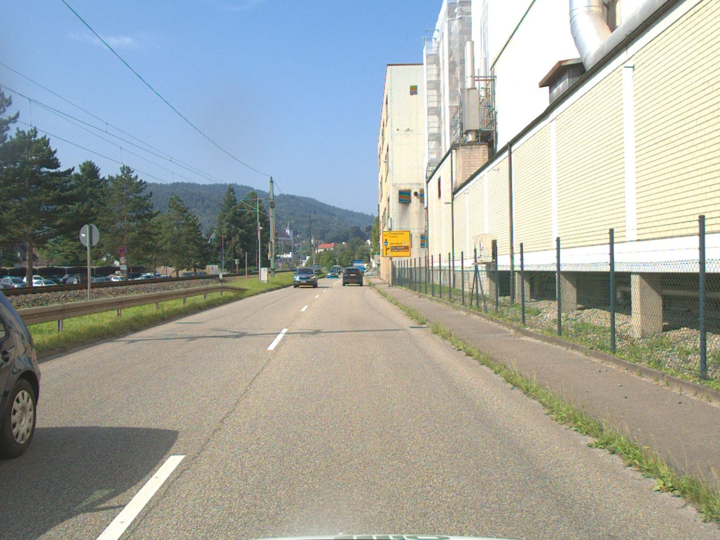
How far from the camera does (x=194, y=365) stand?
460 inches

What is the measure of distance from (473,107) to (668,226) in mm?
25739

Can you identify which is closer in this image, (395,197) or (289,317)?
(289,317)

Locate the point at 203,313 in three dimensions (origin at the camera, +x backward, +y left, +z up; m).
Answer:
(-24.87, 5.36, -1.43)

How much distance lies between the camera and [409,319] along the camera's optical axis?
22.4 metres

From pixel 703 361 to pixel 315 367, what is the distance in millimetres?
5630

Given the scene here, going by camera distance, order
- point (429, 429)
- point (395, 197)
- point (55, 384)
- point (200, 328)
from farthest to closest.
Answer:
point (395, 197)
point (200, 328)
point (429, 429)
point (55, 384)

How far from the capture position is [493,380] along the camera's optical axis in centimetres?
1012

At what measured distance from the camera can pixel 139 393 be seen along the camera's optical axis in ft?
29.7

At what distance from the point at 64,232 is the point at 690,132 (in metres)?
59.8

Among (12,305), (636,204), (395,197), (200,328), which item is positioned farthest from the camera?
(395,197)

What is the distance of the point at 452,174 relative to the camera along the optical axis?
1484 inches

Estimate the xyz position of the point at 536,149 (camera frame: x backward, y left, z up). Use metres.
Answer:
(-19.60, -4.75, 3.09)

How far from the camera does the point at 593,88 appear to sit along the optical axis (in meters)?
14.6

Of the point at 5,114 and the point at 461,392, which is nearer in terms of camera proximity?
the point at 461,392

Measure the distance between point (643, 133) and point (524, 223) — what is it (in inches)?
360

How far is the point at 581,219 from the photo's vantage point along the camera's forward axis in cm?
1570

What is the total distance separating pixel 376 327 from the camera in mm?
19101

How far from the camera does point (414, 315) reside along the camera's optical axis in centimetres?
2345

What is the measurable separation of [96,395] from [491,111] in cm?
3181

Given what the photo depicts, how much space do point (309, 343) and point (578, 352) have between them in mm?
5533

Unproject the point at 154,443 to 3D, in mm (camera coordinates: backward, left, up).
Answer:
(-6366, 1803, -1452)

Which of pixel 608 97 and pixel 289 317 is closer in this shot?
pixel 608 97
